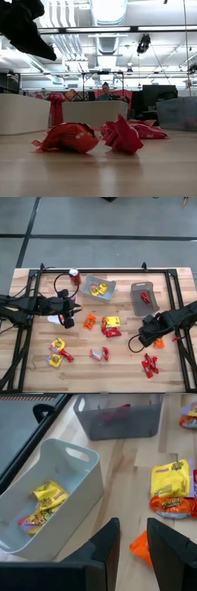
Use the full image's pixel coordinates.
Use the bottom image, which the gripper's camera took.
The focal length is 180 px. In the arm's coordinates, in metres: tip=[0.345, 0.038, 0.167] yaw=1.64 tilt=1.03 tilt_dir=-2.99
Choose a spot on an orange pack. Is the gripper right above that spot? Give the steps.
Orange pack: pixel (141, 547)
Where the gripper would land: (142, 585)
Error right in the picture ≈ 0.004 m
Error up in the picture ≈ 0.044 m
Picture right, in the arm's axes = (cos(yaw), sin(yaw)) = (cos(1.64), sin(1.64)) = (-0.069, 0.998)
Picture up, in the arm's axes = (-sin(yaw), cos(yaw)) = (-0.998, -0.069)
Move = error right · picture right + error up · picture up = 0.004 · (-0.069, 0.998) + 0.044 · (-0.998, -0.069) = (-0.044, 0.001) m
New position = tip + move = (0.345, 0.038) + (-0.044, 0.001) = (0.301, 0.039) m
Length of the move = √((-0.044)² + 0.001²) = 0.044 m
Lined up (within 0.02 m)? 0.044 ≥ 0.02, so no
